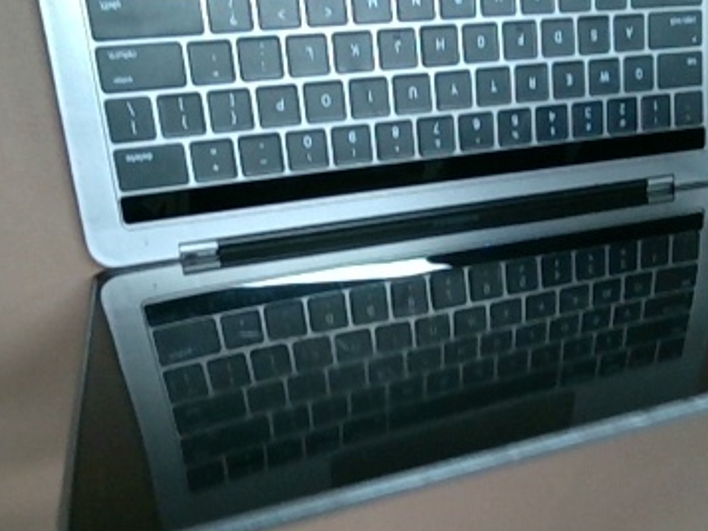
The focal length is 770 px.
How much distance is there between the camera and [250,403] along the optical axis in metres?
0.167

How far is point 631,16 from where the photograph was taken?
0.351 meters

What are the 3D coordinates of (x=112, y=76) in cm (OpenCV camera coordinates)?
(-9.0, -7.0, 29.4)

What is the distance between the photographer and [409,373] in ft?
0.573

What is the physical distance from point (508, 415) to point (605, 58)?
0.254 meters

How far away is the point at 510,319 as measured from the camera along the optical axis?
0.204 m

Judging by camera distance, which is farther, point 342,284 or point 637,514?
point 637,514

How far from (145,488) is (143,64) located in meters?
0.204

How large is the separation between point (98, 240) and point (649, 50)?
260 mm

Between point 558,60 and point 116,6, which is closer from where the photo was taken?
point 116,6

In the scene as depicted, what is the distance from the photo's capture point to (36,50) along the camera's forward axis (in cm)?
29.0

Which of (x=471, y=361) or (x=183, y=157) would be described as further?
(x=183, y=157)

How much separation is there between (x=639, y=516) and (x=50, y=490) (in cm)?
29.9

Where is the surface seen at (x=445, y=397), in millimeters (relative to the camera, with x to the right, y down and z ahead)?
(19, 28, 159)

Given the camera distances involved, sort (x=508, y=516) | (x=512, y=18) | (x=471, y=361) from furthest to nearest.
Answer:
(x=508, y=516) > (x=512, y=18) > (x=471, y=361)

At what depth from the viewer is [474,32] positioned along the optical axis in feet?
1.087

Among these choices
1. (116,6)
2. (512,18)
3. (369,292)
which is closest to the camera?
(369,292)

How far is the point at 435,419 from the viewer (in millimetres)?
149

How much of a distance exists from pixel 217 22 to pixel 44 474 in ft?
0.633

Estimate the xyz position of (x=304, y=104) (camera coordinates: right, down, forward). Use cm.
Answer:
(-2.0, -6.5, 31.6)

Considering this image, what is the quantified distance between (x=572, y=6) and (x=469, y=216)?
0.340 feet

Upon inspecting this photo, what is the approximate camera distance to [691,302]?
200 millimetres

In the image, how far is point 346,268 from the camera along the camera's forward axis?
28.1cm
